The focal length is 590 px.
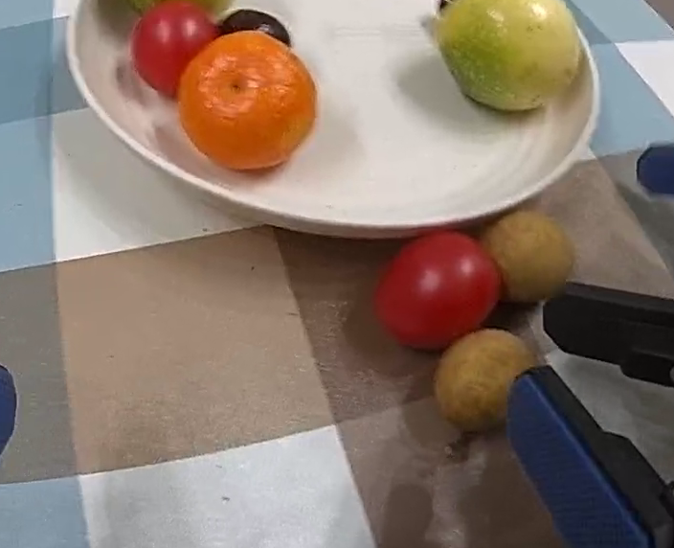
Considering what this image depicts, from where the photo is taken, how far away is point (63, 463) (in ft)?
0.479

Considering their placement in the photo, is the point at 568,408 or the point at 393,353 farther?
the point at 393,353

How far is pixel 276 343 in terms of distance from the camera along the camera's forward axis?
0.175 meters

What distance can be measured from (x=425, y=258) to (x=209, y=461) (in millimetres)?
81

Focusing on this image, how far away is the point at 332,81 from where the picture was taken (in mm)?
231

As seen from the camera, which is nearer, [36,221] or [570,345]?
[570,345]

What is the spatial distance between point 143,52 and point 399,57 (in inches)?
4.40

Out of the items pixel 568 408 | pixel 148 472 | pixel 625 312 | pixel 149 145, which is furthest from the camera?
pixel 149 145

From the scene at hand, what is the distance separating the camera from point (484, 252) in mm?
168

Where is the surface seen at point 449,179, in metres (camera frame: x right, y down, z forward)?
(0.042, -0.034, 0.212)

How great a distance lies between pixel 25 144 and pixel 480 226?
16.9 centimetres

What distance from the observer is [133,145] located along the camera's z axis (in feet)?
0.548

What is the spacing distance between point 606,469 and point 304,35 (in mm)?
218

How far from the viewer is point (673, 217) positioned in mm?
224

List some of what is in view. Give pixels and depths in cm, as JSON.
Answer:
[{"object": "red tomato", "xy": [436, 287], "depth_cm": 16.0}, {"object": "cream plate", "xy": [371, 190], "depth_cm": 20.5}]

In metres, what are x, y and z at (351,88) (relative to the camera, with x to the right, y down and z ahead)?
(0.007, -0.075, 0.231)

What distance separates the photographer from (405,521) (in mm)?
152

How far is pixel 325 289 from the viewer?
18.7cm
